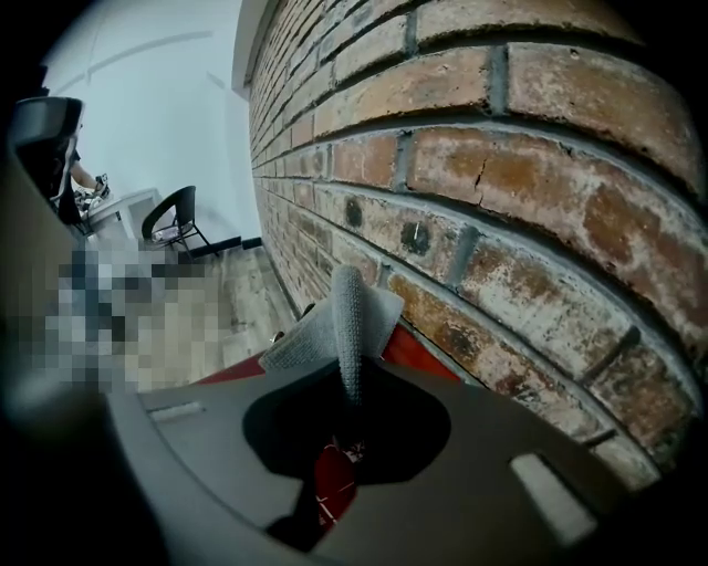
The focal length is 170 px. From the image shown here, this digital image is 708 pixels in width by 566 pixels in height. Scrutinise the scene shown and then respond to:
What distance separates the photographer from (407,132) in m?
0.098

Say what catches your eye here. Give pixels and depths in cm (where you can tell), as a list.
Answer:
- red box (418, 349)
- chair (176, 217)
- cloth (346, 318): 9.9 cm

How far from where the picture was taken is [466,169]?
7.8 cm

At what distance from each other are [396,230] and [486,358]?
0.127 metres

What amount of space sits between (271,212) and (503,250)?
0.787 metres

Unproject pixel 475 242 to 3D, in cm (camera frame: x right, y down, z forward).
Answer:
(7.4, -2.2, 9.0)

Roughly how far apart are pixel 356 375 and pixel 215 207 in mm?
1792

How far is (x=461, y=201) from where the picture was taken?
0.290ft

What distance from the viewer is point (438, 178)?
0.312ft

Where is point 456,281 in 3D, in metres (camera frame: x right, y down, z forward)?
(0.072, 0.003, 0.108)

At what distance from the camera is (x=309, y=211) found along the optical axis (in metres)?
0.296

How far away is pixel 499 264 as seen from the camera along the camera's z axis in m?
0.080

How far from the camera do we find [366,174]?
0.148 meters

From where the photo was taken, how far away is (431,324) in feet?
0.449

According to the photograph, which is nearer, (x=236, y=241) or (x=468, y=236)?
(x=468, y=236)

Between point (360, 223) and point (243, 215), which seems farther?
point (243, 215)

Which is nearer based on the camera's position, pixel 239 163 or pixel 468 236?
pixel 468 236

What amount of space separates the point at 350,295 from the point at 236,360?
785 millimetres
